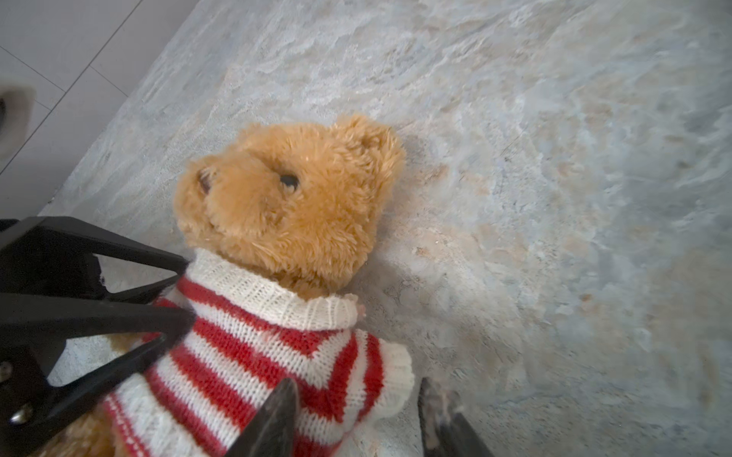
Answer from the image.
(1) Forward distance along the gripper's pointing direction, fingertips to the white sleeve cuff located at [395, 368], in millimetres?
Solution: 18 mm.
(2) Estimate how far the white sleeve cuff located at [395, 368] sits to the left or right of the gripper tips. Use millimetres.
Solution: Right 21 mm.
